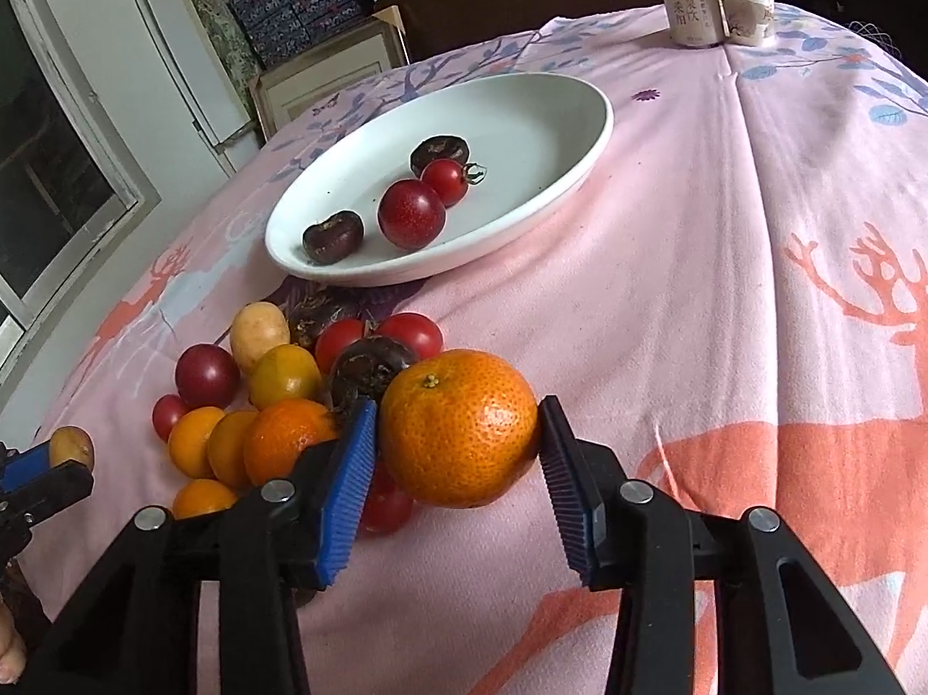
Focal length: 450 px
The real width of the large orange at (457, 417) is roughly 4.2 cm.
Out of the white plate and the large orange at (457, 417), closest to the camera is the large orange.
